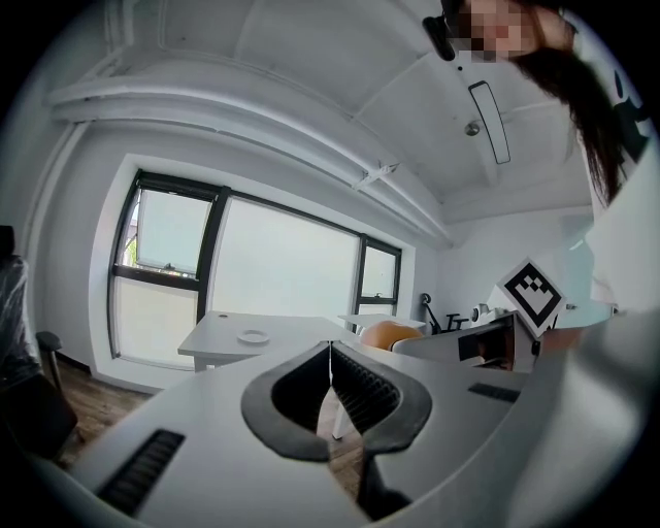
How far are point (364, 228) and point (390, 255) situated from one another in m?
0.827

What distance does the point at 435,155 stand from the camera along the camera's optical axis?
1835 millimetres

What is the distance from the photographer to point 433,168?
83.58 inches

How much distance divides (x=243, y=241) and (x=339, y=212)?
94.9cm

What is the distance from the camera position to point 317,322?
3.551 ft

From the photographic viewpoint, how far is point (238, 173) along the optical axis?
3.227 ft

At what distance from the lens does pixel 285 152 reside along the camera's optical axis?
39.97 inches

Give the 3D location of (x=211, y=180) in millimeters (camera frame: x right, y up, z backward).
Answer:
(-1008, 717, -1042)

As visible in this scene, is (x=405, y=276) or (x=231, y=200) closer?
(x=231, y=200)

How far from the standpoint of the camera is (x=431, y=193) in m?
2.607

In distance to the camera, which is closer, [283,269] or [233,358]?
[233,358]

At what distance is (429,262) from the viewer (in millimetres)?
2533

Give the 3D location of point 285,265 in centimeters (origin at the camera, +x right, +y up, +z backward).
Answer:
(-45.1, -0.7, -151.8)

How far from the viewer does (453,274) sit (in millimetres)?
2415

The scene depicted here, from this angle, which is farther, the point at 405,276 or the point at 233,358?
the point at 405,276

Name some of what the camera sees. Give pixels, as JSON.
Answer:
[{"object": "large black-framed windows", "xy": [279, 279]}]

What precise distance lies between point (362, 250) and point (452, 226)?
2.109m

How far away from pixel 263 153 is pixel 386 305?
244.9 centimetres
